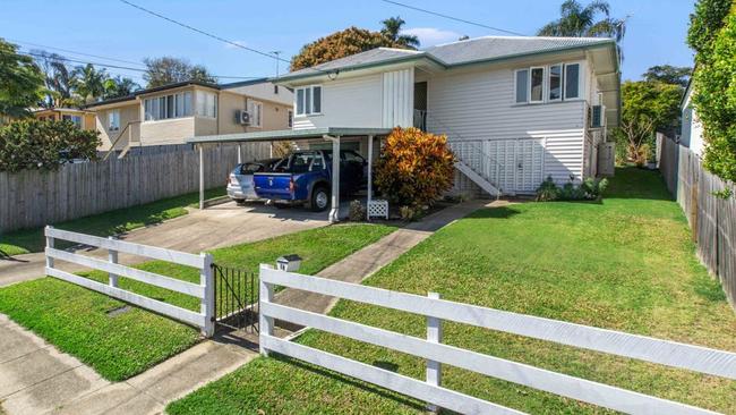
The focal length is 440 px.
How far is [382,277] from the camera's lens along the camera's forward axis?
7371 mm

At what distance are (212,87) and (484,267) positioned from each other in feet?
69.8

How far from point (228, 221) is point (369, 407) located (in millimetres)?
10242

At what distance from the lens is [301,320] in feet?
15.0

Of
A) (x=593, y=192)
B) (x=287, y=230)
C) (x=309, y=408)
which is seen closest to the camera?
(x=309, y=408)

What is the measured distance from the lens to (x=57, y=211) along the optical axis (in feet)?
46.3

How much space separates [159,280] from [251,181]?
862cm

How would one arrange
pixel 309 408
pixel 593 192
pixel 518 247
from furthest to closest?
pixel 593 192 → pixel 518 247 → pixel 309 408

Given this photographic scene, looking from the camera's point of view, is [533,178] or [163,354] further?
[533,178]

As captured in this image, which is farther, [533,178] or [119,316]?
[533,178]

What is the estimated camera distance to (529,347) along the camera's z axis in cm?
484

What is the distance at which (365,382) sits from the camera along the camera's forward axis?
4.25m

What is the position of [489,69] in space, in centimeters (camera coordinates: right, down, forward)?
(435, -491, 1584)

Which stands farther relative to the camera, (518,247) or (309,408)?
(518,247)

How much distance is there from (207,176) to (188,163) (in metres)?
1.14

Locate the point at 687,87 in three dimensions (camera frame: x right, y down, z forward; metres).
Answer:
(13.99, -5.22, 19.41)

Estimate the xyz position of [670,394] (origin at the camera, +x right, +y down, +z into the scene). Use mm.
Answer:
(2692, 1655, 3943)

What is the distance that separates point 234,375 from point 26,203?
41.7 feet

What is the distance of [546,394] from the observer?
3.96 meters

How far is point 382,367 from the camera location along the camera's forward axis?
4520 mm

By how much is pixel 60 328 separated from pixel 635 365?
679cm

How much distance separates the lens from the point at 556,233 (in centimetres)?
968

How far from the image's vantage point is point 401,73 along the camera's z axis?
51.7ft
